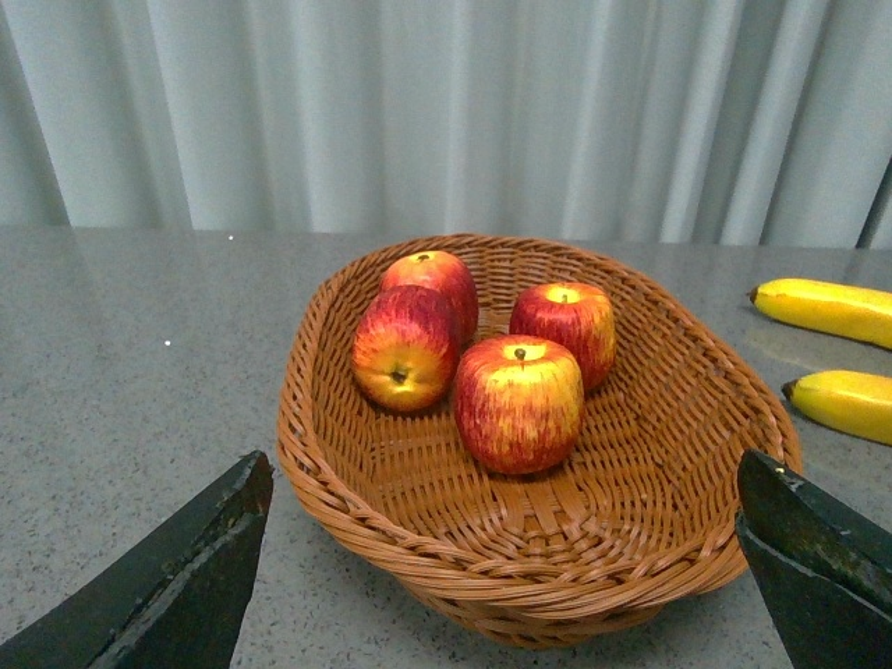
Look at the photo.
Right or left: which way to slide the gripper toward the short banana at pixel x=843, y=400? -> right
Horizontal and vertical move so the jaws point at the apple basket at pixel x=503, y=581? Report lengths in centimeters. -> 0.9 cm to the right, 8.2 cm down
What's the camera depth reading for the short banana at pixel x=843, y=400? Report lengths in centimeters. -> roughly 34.4 cm
In the direction the gripper is pointing, how far off is the apple basket at pixel x=503, y=581? Report lengths in centimeters. -> roughly 3.6 cm
